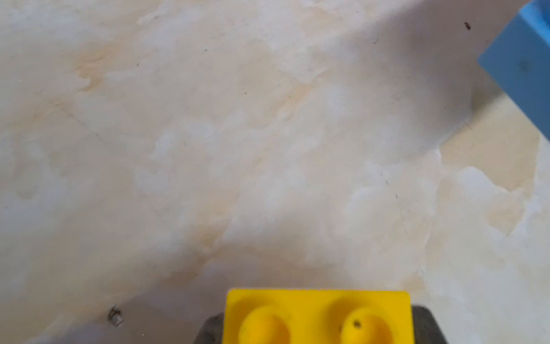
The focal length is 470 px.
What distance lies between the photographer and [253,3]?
151 millimetres

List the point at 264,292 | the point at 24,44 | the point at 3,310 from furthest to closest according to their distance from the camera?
the point at 24,44, the point at 3,310, the point at 264,292

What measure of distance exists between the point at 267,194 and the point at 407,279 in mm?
42

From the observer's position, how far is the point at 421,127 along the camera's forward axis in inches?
5.75

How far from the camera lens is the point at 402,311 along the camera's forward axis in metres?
0.084

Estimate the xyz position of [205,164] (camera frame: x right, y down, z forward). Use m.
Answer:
(-0.018, -0.003, 0.132)

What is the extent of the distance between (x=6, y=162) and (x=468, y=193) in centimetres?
12.6

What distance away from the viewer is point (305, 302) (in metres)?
0.085

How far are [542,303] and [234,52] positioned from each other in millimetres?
110

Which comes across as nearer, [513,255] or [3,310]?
[3,310]

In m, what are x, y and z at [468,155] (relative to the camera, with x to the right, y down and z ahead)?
(0.060, -0.005, 0.145)

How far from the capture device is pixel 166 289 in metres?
0.121

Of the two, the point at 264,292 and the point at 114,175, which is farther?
the point at 114,175

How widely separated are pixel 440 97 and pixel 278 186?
0.202 ft

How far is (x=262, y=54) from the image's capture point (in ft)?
0.479

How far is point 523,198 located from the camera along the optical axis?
0.470 feet

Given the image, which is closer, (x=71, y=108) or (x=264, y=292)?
(x=264, y=292)

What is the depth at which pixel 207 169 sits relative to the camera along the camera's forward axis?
0.132 metres

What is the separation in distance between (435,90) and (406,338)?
0.090m

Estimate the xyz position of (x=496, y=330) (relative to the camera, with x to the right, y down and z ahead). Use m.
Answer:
(0.058, 0.038, 0.129)

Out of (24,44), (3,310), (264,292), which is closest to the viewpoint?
(264,292)

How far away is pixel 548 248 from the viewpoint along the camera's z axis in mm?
139

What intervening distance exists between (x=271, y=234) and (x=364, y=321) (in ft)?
0.159
